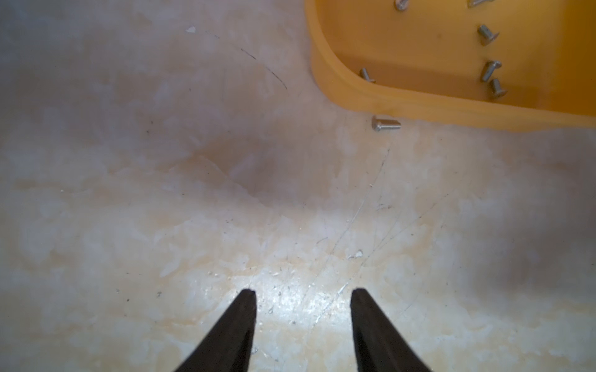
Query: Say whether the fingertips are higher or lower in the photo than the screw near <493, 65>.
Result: Lower.
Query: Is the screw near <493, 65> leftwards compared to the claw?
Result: Nope.
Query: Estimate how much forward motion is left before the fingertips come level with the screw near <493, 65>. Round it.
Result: 14 cm.
